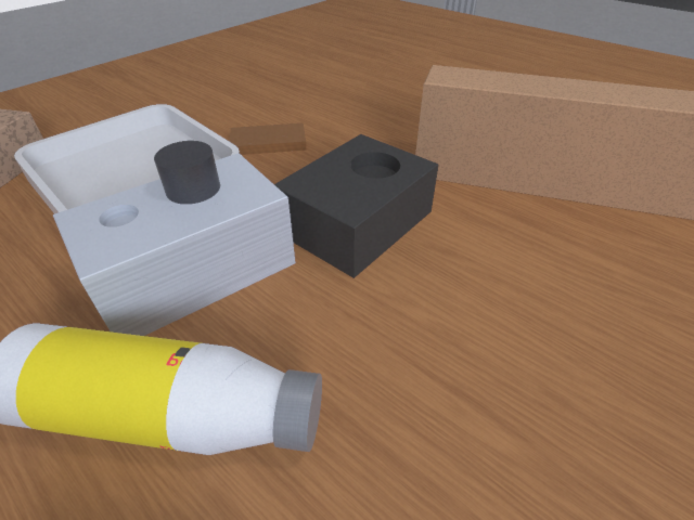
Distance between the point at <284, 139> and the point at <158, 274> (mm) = 193
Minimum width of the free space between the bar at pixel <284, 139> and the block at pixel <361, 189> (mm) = 63
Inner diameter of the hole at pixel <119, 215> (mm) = 19
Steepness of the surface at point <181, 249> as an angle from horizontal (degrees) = 90
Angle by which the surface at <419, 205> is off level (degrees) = 90
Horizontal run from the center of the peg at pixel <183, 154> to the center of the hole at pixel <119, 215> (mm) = 40
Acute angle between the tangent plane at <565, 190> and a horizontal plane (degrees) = 90
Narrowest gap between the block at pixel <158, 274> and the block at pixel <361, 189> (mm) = 6
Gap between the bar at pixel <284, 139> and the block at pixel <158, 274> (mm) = 87
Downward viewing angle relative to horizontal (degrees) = 43
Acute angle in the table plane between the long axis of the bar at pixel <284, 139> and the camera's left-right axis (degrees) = 8
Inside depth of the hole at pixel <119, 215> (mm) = 7
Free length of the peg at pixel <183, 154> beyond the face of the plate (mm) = 21
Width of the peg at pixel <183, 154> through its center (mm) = 29
